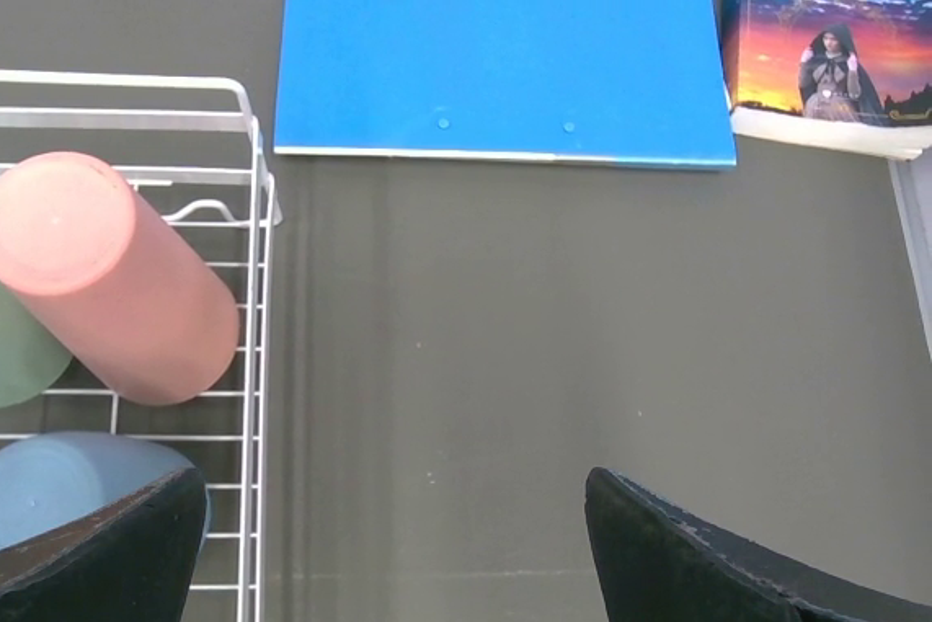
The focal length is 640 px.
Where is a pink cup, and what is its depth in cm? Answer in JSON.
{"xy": [67, 235], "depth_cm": 23.8}
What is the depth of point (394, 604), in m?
0.378
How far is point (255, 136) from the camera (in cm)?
32.7
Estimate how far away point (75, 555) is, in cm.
9.1
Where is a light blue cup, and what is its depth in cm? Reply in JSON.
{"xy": [44, 480], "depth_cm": 23.9}
